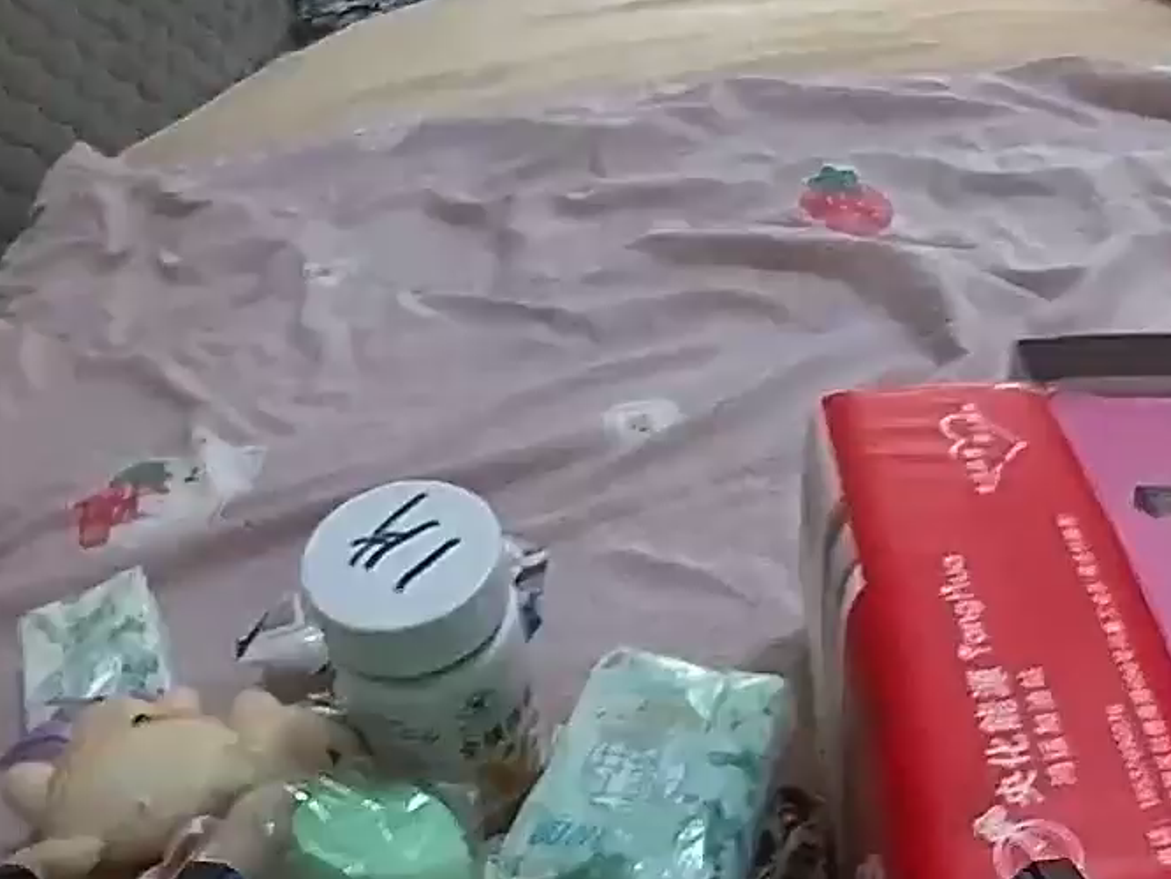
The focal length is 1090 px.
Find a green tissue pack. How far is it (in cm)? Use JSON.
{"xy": [633, 849], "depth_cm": 23.1}
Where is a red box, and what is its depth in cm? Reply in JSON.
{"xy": [1004, 714], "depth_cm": 20.4}
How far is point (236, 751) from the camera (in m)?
0.262
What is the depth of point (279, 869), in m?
0.243
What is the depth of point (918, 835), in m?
0.188
